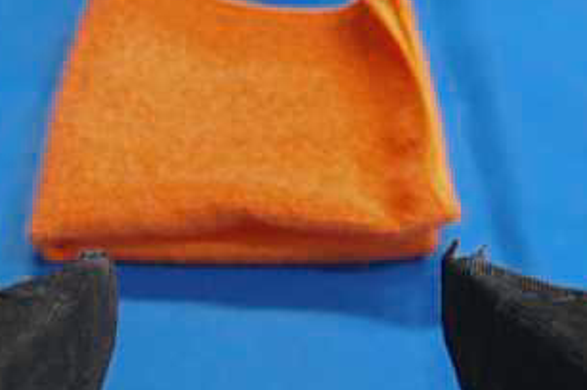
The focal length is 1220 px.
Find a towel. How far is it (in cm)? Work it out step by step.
Location: (228, 130)
Endpoints: (52, 116), (440, 122)
Span in the image = sqrt((440 - 52)^2 + (122 - 116)^2) = 388 px
True span ≈ 14.5 cm
Distance = focal length * true span / span in the image = 1220 * 14.5 / 388 = 45.6 cm
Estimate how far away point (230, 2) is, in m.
0.52
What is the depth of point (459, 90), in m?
0.50
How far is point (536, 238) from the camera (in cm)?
43.3
